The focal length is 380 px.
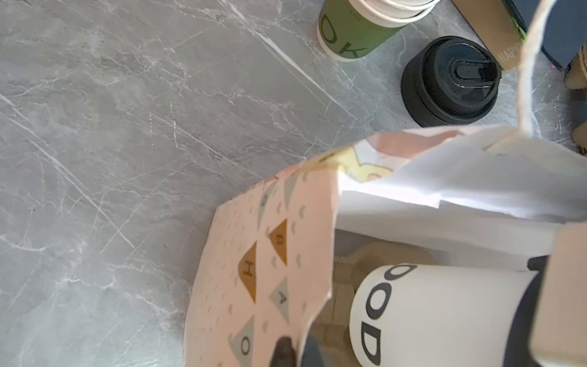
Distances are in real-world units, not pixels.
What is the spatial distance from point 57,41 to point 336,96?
26.3cm

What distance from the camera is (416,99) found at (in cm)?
38.4

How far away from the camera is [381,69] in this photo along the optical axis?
40.5 centimetres

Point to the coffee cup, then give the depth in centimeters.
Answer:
(430, 337), 17.0 centimeters

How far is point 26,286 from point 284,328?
0.964 feet

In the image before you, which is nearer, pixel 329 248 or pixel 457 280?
pixel 329 248

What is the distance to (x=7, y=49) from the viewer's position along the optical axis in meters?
0.315

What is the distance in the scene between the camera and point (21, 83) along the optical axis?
316mm

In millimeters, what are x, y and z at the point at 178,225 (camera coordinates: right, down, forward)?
(-101, 33, 336)

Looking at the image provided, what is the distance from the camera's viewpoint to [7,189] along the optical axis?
306 millimetres

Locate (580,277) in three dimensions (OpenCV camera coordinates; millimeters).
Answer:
(55, 16, 74)

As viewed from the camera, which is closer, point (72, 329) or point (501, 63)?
point (72, 329)

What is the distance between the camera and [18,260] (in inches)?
11.99

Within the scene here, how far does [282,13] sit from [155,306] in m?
0.286

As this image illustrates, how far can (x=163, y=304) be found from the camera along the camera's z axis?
32.8 cm

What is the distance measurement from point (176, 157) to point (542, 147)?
297 mm

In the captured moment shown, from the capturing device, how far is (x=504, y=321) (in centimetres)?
14.1
